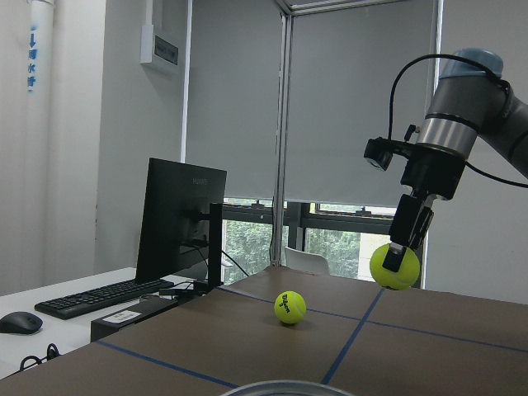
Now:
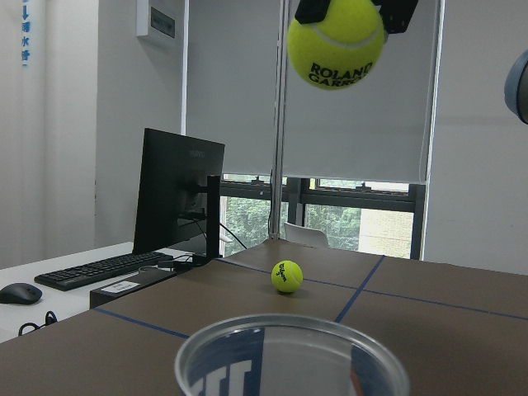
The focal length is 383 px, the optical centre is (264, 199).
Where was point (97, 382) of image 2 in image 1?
out of view
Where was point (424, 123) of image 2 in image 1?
hidden
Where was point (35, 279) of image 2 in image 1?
[36, 307]
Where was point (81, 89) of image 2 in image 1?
[85, 115]
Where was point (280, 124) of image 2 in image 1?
[281, 152]
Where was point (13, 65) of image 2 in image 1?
[19, 90]
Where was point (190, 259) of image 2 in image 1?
[191, 286]
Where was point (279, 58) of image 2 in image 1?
[281, 88]
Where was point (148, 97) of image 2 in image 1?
[150, 122]
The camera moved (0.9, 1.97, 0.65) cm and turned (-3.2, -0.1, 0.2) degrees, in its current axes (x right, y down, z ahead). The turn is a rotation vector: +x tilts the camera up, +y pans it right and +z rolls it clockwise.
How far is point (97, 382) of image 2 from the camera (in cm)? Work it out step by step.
In image 1: out of view, so can't triangulate
Estimated depth ~ 46.5 cm
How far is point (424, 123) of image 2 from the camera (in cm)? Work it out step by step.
In image 1: hidden, so can't triangulate
Estimated depth ~ 232.5 cm
